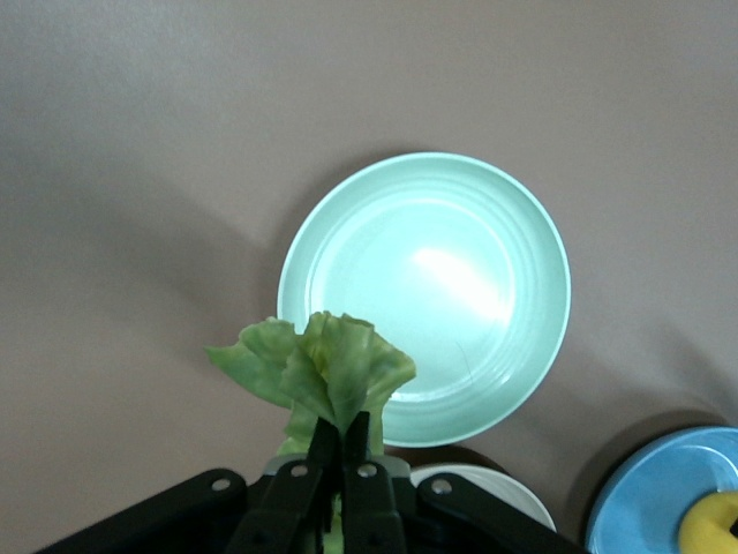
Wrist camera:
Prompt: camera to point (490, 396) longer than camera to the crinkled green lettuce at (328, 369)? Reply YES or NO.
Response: YES

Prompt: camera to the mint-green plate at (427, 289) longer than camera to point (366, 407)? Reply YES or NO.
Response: YES

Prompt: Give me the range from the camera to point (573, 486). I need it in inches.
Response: Around 14.4 inches

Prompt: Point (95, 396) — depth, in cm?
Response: Around 29.7 centimetres

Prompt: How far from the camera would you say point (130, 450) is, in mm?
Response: Around 307 millimetres

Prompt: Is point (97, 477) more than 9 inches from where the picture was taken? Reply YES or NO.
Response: YES

